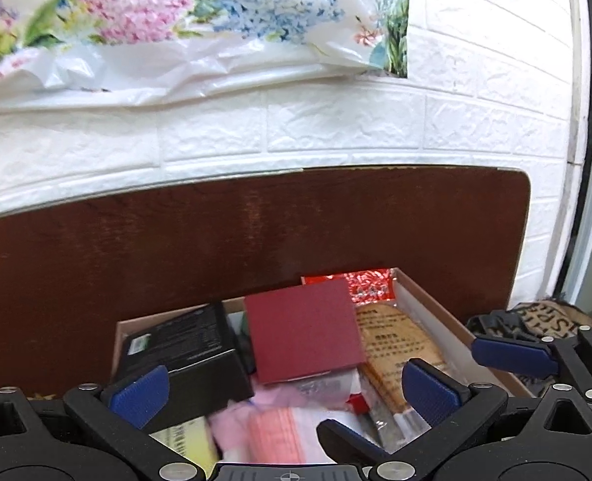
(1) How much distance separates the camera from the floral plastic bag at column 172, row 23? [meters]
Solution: The floral plastic bag at column 172, row 23 lies at roughly 0.245 metres from the camera.
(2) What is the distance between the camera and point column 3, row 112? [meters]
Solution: The z-distance from the camera to point column 3, row 112 is 0.240 metres.
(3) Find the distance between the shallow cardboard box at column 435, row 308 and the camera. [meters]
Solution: The distance from the camera to the shallow cardboard box at column 435, row 308 is 0.340 metres.
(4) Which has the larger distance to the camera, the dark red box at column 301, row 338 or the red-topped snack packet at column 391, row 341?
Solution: Between the dark red box at column 301, row 338 and the red-topped snack packet at column 391, row 341, the one lying at greater depth is the red-topped snack packet.
